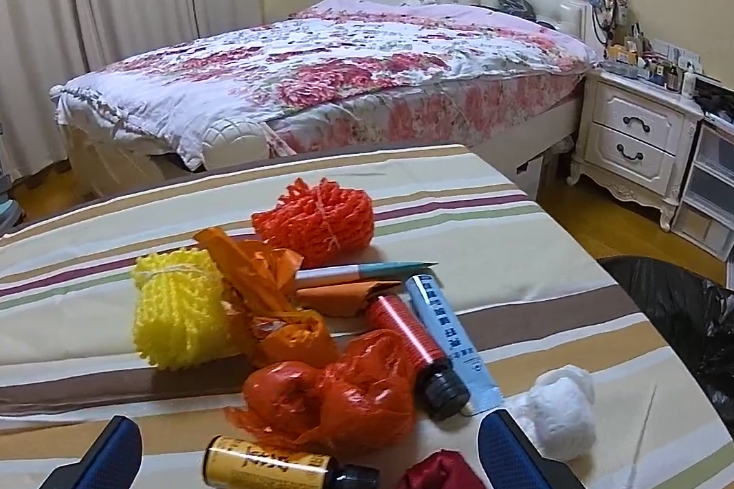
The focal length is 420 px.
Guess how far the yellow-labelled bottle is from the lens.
Its depth is about 153 millimeters.
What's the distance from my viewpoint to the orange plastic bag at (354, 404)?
Estimated at 157 millimeters.
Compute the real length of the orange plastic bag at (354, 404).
That's around 69 millimeters.
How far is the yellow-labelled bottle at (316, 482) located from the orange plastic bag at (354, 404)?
Around 34 millimeters.
